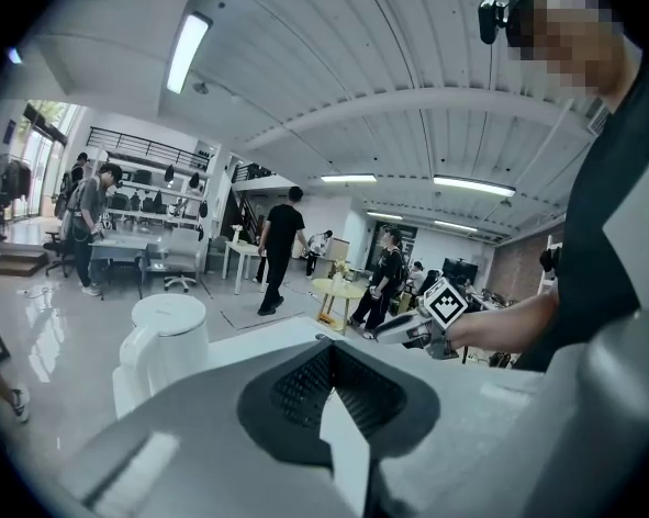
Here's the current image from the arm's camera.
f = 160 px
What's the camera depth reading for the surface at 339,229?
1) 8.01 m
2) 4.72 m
2
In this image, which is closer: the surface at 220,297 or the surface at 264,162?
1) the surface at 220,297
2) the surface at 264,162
1
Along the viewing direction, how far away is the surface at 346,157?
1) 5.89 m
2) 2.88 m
2
